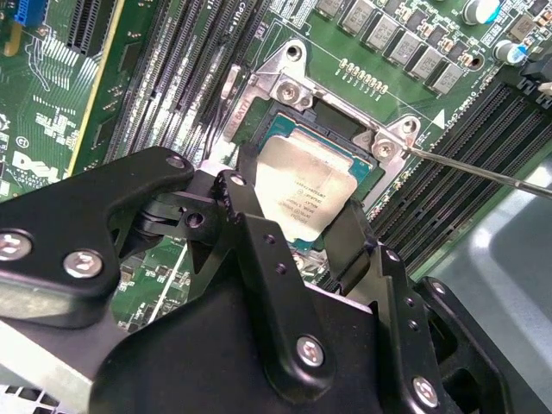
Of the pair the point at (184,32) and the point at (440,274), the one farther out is the point at (440,274).
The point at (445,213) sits sixteen centimetres from the camera.
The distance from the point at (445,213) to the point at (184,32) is fourteen centimetres.
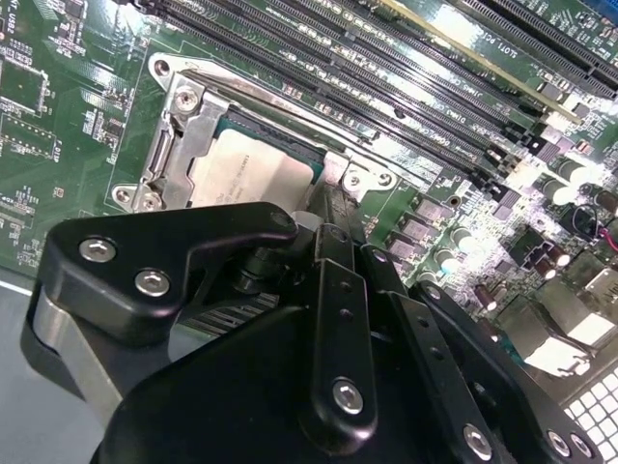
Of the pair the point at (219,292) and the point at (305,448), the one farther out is the point at (219,292).
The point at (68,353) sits seven centimetres from the camera.
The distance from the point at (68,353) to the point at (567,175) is seventeen centimetres.
